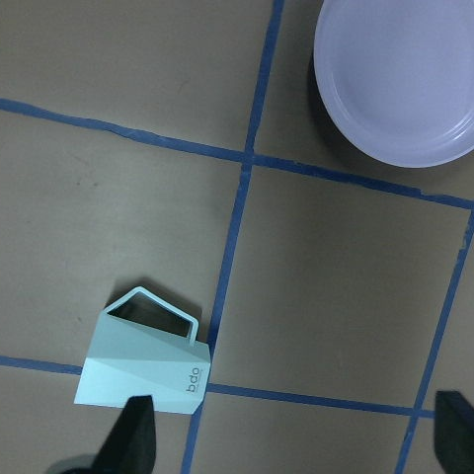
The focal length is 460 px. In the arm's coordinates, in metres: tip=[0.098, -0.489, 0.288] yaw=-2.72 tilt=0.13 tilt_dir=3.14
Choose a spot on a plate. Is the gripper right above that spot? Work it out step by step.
Plate: at (419, 76)
Spot straight below the gripper: (234, 248)
Error right in the image ~ 0.179 m
Error up in the image ~ 0.159 m
Image right, in the arm's axes = (cos(yaw), sin(yaw)) = (cos(-2.72), sin(-2.72)) = (-0.912, -0.409)
Image up, in the arm's axes = (-sin(yaw), cos(yaw)) = (0.409, -0.912)
Move = error right * image right + error up * image up = 0.179 * (-0.912, -0.409) + 0.159 * (0.409, -0.912) = (-0.098, -0.218) m
New position = tip + move = (0.098, -0.489) + (-0.098, -0.218) = (0.000, -0.707) m
Length of the move = sqrt((-0.098)**2 + (-0.218)**2) = 0.239 m
Lined up (within 0.02 m)? 0.239 >= 0.02, so no
